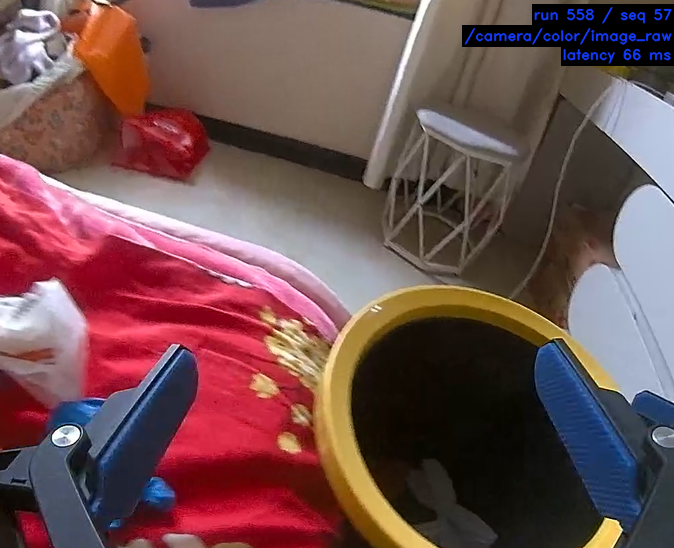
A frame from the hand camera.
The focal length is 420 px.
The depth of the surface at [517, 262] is 137.1 cm.
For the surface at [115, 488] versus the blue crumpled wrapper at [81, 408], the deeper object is the blue crumpled wrapper at [81, 408].
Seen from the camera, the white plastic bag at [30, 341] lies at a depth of 17.8 cm.
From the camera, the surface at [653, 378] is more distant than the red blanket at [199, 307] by 18.9 cm.
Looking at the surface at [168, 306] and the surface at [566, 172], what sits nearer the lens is the surface at [168, 306].
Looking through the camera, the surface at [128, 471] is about 7.5 cm away.
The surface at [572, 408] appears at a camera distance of 8.6 cm.
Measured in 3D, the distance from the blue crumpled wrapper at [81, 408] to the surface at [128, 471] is 14.4 cm.
